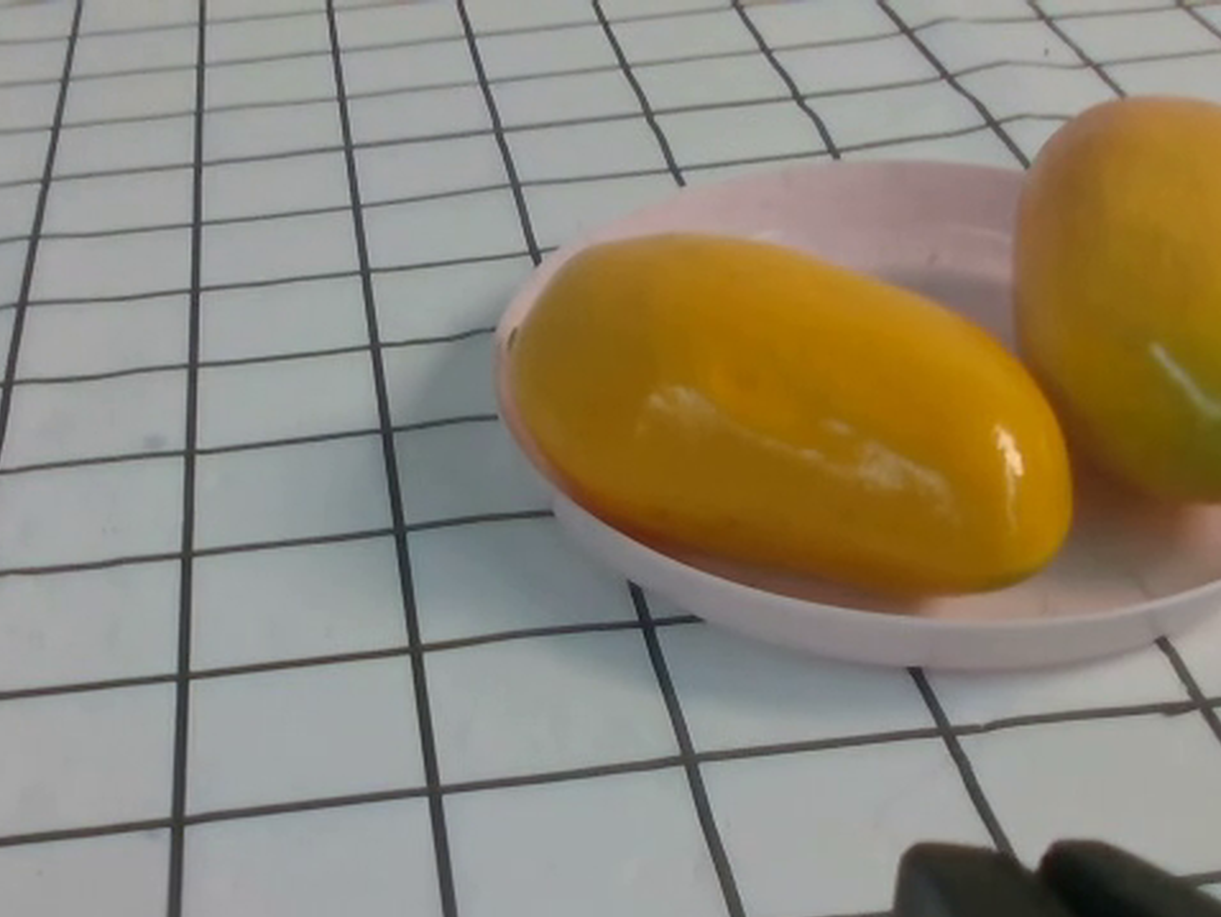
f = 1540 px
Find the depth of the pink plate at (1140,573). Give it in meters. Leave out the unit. 0.311
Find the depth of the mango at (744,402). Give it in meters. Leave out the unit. 0.291
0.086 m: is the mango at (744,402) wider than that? no
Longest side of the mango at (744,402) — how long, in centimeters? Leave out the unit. 11.5
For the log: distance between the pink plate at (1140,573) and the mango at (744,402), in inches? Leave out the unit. 3.6
